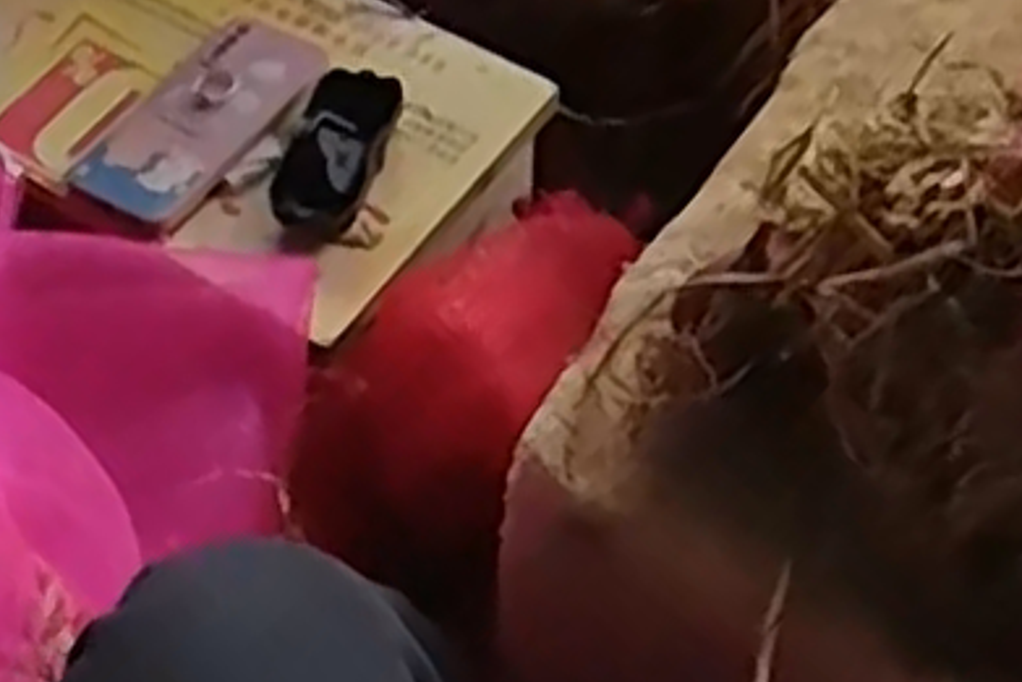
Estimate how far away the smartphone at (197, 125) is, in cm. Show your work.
Edges: (109, 207), (285, 32)
Real size across the line of sight ≈ 14.9 cm
Size in pixels = √((285 - 109)² + (207 - 32)²) = 248 px
Focal length ≈ 1530 px
Distance from the camera = focal length · real size / size in pixels = 1530 · 14.9 / 248 = 91.9 cm
